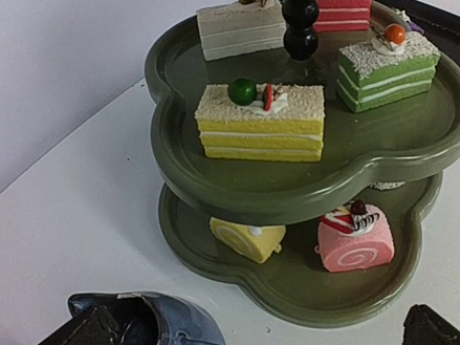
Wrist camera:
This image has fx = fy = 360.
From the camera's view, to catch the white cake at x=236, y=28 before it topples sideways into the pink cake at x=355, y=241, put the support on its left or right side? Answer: Right.
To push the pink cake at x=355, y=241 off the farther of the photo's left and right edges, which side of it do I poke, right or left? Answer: Right.
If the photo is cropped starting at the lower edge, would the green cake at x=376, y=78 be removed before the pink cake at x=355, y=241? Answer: No.
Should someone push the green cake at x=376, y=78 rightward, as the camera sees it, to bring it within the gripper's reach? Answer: No.
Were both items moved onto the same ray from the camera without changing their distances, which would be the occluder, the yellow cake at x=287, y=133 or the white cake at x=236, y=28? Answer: The yellow cake.
